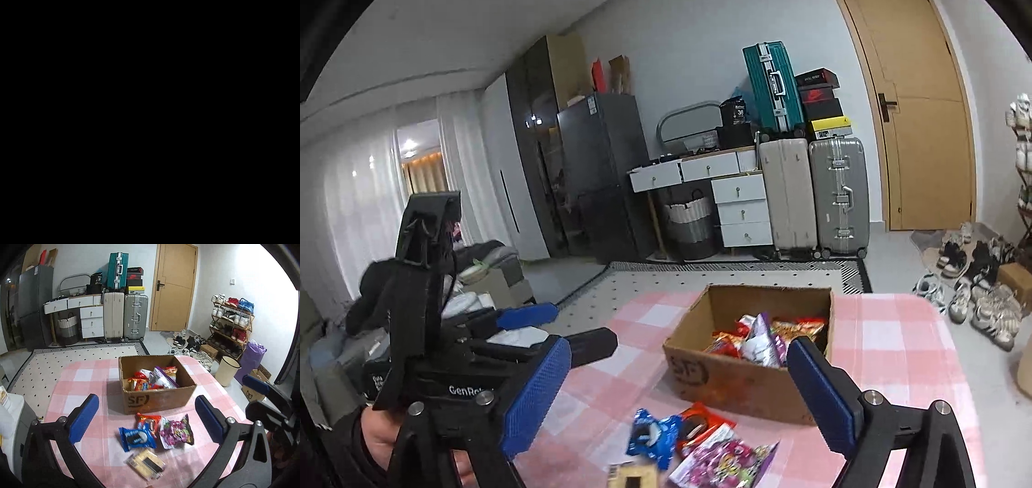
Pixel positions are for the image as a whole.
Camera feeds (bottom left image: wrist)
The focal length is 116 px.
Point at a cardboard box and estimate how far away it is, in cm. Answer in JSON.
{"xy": [159, 399], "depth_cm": 34.9}
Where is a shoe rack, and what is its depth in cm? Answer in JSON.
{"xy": [230, 322], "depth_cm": 143.6}
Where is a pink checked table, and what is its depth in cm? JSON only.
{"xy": [79, 387], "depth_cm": 44.0}
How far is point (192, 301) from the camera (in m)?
2.602
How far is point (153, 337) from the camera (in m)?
2.462
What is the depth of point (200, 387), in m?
0.519
